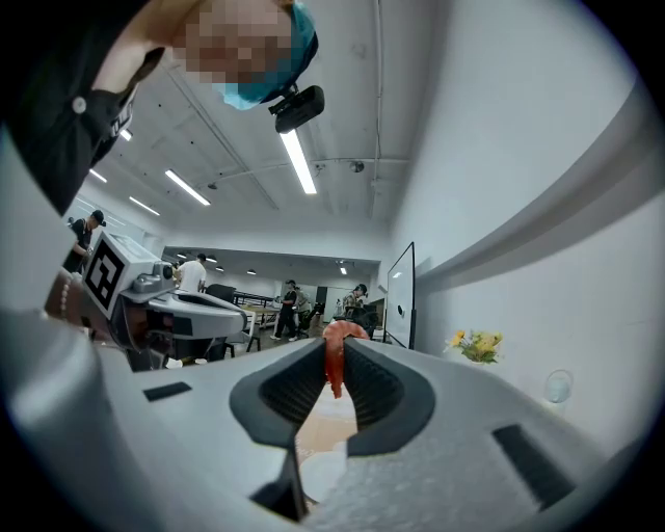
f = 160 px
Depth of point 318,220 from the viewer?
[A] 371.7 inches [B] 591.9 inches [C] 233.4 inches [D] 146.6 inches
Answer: D
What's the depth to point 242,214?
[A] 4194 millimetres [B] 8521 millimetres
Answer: A
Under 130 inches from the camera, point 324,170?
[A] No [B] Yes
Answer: B
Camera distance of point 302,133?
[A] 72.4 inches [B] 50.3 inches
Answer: A
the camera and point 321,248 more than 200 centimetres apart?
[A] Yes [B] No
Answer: A
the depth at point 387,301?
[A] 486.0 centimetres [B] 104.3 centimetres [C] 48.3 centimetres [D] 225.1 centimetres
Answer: D
